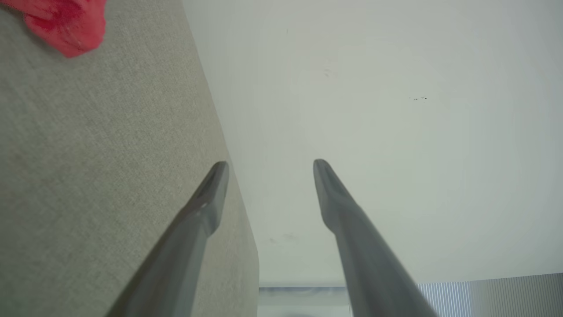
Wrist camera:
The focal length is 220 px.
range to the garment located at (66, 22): 11.0 centimetres
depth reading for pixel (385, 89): 56.8 centimetres
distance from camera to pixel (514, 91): 55.7 centimetres
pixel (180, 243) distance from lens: 6.6 centimetres
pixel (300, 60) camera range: 52.9 centimetres
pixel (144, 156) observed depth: 19.1 centimetres
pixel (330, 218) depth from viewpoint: 8.3 centimetres
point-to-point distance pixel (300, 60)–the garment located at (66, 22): 47.6 centimetres
